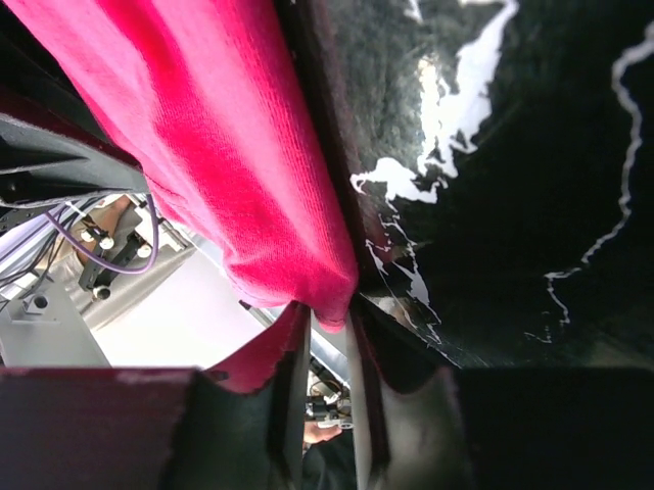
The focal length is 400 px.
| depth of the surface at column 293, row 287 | 12.9 centimetres |
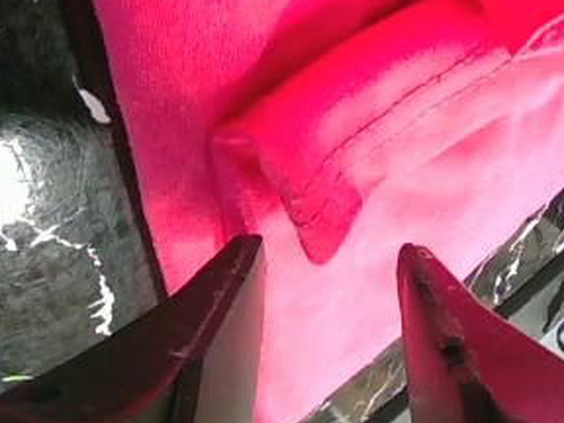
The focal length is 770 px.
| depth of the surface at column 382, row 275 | 20.1 centimetres |
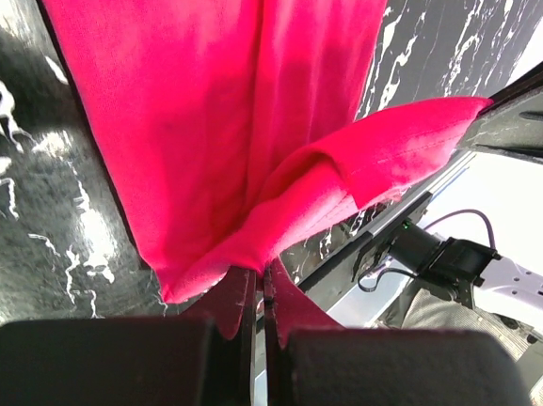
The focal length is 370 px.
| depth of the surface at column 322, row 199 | 16.3 centimetres |
